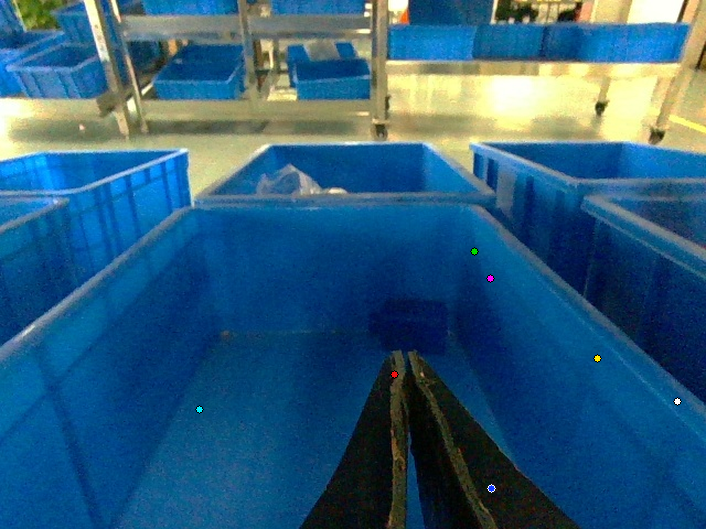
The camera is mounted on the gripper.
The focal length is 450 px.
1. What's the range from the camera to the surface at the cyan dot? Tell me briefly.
About 42.0 centimetres.
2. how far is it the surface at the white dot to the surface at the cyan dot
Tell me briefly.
Roughly 37.7 centimetres.
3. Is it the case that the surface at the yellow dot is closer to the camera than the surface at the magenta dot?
yes
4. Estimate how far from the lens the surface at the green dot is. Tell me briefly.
Its depth is about 45.4 centimetres.
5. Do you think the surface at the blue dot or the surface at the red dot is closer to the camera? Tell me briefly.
The surface at the blue dot, it seems.
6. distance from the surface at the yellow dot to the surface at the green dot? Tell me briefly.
It's about 22.5 centimetres.
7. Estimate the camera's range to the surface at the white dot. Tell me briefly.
18.9 centimetres.
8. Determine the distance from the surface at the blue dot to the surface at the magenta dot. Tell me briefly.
Looks like 36.2 centimetres.
